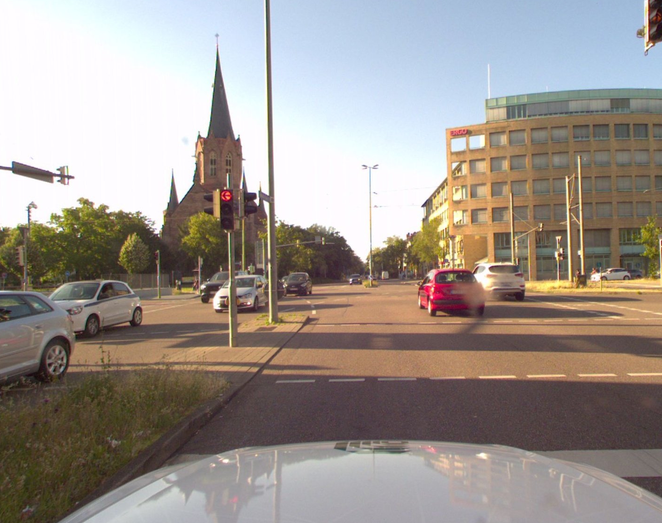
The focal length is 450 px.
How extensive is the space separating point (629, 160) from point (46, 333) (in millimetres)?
69599

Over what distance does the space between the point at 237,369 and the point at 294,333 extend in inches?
157

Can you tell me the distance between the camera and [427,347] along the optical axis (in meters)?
8.51

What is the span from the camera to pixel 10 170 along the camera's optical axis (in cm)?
1918

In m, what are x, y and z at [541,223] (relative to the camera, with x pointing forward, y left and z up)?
(59.93, -28.91, 5.12)

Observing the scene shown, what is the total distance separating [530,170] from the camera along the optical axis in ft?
199

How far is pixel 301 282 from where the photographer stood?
30497 millimetres

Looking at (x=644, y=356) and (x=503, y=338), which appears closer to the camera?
(x=644, y=356)

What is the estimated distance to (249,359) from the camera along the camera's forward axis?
7.96 metres

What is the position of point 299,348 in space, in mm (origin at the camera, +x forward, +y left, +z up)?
(8923, 574, -1689)

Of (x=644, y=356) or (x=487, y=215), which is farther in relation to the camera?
(x=487, y=215)

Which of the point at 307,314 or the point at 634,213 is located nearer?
the point at 307,314

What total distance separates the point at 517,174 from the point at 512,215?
7.38 m

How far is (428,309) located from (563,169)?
53.7 metres

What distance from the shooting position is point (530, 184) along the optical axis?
6050 cm

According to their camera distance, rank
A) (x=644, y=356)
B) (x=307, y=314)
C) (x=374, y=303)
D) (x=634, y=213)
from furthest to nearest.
1. (x=634, y=213)
2. (x=374, y=303)
3. (x=307, y=314)
4. (x=644, y=356)

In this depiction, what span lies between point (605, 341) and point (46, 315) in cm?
979

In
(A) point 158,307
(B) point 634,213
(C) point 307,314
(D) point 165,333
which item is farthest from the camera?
(B) point 634,213

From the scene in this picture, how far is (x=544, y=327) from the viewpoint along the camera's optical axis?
1071 cm

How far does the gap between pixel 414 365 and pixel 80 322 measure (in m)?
5.57

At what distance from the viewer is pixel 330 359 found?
774 cm

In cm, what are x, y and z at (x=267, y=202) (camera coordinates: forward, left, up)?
(1335, 176, 166)

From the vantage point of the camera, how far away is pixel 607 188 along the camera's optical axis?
58.7 metres
